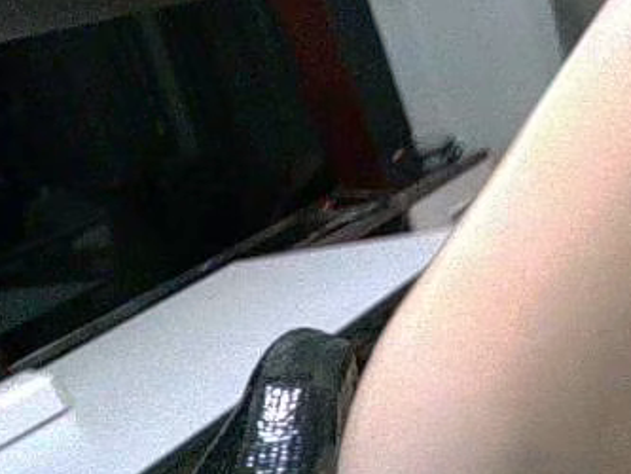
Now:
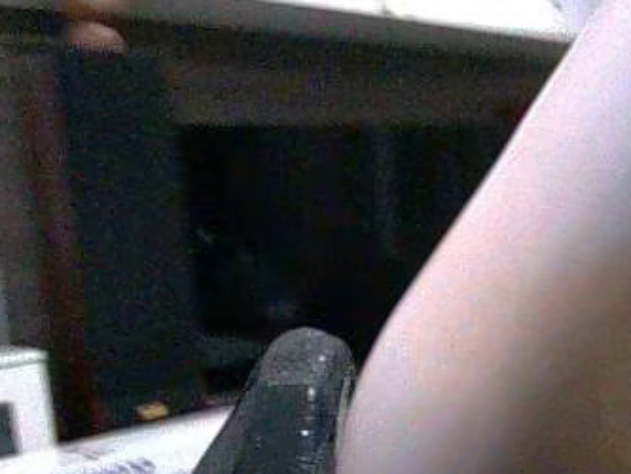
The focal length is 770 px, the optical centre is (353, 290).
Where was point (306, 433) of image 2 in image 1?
on the gripper
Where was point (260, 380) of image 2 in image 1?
on the gripper
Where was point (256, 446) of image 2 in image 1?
on the gripper
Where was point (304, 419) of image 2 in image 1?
on the gripper
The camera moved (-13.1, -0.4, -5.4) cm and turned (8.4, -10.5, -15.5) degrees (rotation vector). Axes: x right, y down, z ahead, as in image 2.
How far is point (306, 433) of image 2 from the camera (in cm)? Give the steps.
Match in image 1: it moves with the camera, so can't triangulate
Estimated depth ≈ 6.5 cm
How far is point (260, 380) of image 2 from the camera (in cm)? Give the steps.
Match in image 1: it moves with the camera, so can't triangulate
Estimated depth ≈ 7.4 cm
